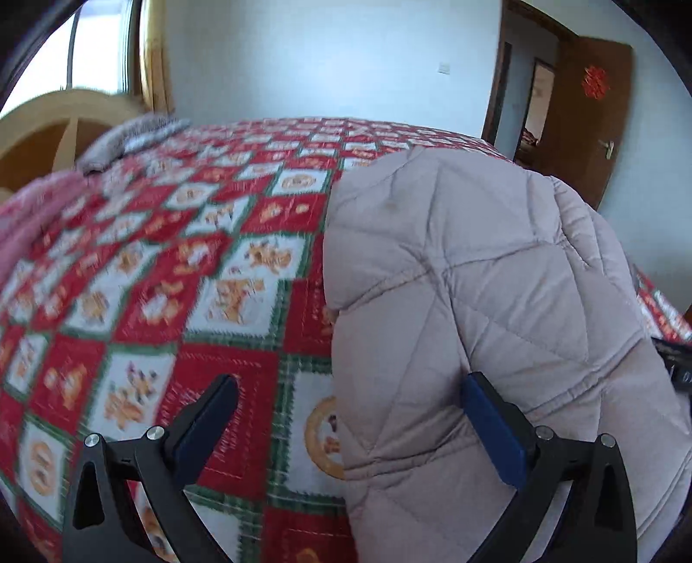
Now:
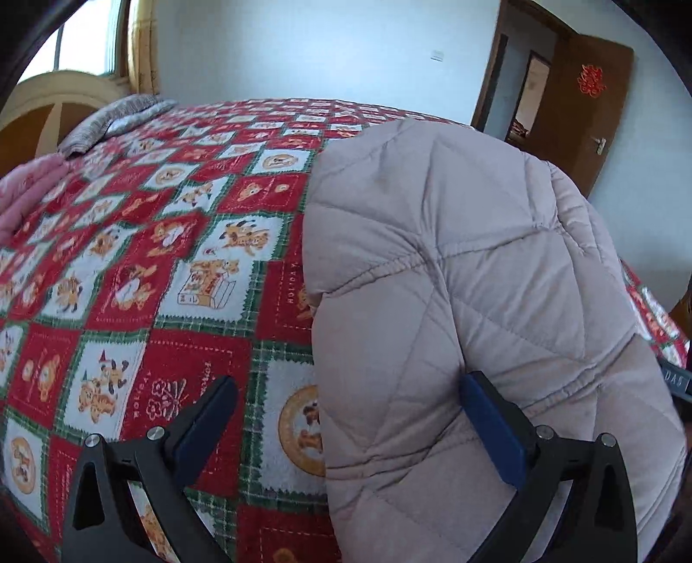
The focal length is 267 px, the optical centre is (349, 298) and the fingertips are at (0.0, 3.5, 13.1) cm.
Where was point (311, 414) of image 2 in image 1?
[335, 421]
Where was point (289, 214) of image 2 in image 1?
[310, 234]
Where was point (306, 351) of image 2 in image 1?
[328, 363]
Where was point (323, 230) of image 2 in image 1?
[340, 250]
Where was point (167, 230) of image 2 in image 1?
[192, 249]
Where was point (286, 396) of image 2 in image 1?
[313, 406]
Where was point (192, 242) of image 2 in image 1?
[218, 261]
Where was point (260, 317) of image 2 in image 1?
[286, 332]
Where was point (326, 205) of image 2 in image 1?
[343, 228]
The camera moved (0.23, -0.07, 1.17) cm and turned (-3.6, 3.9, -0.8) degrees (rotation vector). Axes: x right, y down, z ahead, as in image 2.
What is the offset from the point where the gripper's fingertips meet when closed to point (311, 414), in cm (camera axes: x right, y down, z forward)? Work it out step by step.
Match in image 1: (335, 421)
Lens distortion: too large to triangulate
Estimated depth ≈ 13.6 cm
Right of the camera ≈ -2.1 cm
Down from the camera ≈ 6.4 cm
From the fingertips = (right, down, depth) - fingertips = (-2.1, 6.4, 13.6) - (0.0, 3.5, 13.1) = (-2.1, 2.9, 0.5) cm
If I closed now, would that point be between the fingertips? no
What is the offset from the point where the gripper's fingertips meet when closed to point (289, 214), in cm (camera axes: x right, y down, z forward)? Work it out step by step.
Match in image 1: (310, 234)
Lens distortion: small
Corrected for the turn = (310, 234) rotated by (3.6, -3.9, 0.8) degrees = (291, 214)
Parallax in x = 291 - 289 = 2 px, too small to triangulate
Estimated depth ≈ 25.6 cm
Right of the camera ≈ -6.0 cm
Down from the camera ≈ -8.5 cm
From the fingertips = (right, down, depth) - fingertips = (-6.0, -8.5, 25.6) - (0.0, 3.5, 13.1) = (-6.0, -12.0, 12.5) cm
If I closed now, would that point be between the fingertips? no
